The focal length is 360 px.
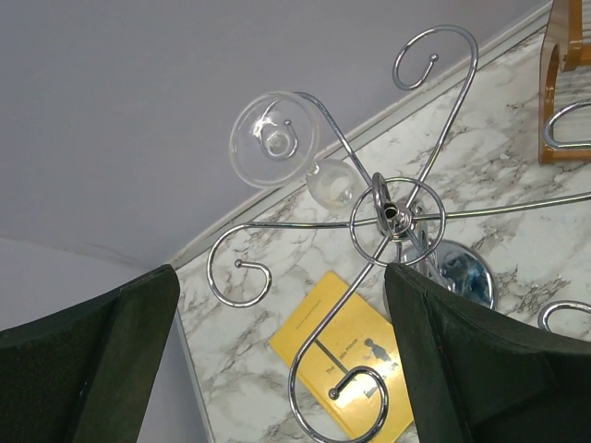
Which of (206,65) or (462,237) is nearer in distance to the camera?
(206,65)

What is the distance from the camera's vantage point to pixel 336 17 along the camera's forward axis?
44.5 cm

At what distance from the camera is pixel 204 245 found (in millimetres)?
696

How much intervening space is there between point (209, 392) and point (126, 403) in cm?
54.5

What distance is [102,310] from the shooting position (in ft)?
0.31

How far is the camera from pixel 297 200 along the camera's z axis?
63.2 centimetres

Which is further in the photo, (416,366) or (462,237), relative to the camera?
(462,237)

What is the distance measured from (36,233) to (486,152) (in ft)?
2.21

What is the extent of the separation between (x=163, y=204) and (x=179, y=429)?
14.28 inches

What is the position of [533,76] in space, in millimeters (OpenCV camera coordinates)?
(346, -222, 528)

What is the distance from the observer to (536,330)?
8.0cm

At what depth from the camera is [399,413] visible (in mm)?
459

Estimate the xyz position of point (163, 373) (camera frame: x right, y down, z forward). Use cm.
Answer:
(-22.8, 24.9, 60.8)

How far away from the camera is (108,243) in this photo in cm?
61.9

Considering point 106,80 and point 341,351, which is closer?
point 106,80

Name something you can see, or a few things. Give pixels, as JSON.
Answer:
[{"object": "chrome wine glass rack", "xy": [397, 215]}]

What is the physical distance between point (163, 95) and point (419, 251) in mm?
368

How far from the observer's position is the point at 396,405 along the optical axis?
1.517ft
